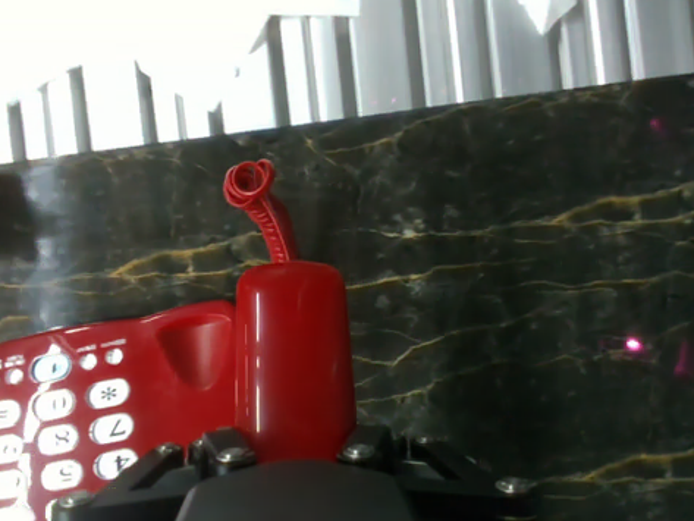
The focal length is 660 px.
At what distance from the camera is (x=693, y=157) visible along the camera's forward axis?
386 millimetres

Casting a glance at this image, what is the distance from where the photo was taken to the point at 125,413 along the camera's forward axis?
0.35 metres

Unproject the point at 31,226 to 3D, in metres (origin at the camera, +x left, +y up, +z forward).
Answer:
(0.188, 0.020, 0.386)

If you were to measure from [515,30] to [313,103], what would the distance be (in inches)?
4.84

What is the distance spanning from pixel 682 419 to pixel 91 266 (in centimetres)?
35.2

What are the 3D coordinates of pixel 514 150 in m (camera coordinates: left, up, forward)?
(-0.096, 0.063, 0.386)

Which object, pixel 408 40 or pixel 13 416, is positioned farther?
pixel 408 40

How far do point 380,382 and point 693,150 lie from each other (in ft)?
0.72

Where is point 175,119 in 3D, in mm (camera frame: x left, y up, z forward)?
(101, 83, 386)

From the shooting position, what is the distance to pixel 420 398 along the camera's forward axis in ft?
1.27

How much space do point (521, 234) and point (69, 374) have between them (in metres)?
0.27

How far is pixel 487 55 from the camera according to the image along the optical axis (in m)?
0.39

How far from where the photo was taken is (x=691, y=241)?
1.270ft

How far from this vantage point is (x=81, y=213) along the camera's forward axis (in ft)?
1.27

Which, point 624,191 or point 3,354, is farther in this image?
point 624,191

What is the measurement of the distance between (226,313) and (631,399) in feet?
0.77

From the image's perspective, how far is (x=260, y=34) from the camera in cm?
38.5

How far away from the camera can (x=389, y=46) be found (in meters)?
0.39

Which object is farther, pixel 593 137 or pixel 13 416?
pixel 593 137

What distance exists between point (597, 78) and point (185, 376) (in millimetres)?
286

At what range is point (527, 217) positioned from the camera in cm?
38.7
